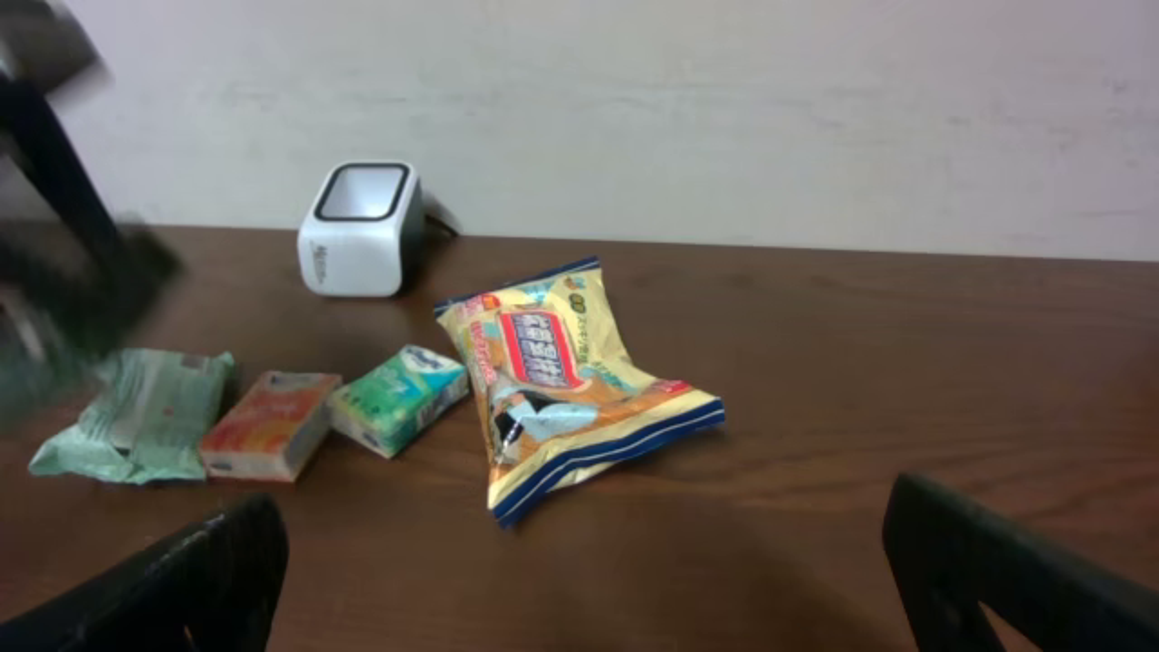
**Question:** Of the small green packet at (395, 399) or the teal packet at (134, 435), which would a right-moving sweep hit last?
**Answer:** the small green packet

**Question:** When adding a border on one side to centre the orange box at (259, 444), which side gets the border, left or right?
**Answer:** left

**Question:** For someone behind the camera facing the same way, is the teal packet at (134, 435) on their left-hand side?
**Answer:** yes

